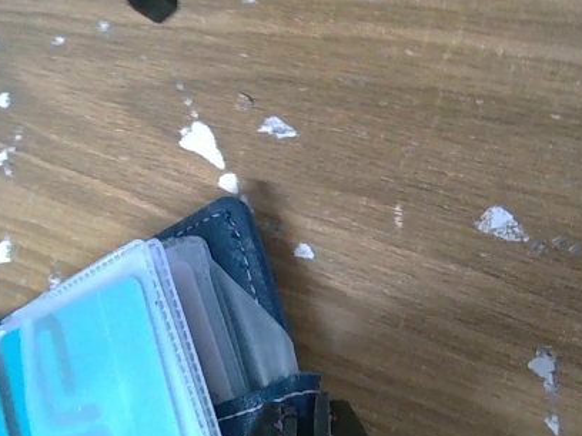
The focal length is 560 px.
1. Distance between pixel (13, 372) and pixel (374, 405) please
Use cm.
8.3
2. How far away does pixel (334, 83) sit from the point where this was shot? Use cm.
11.4
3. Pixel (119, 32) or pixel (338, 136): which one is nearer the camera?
pixel (338, 136)
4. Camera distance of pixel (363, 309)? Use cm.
10.9
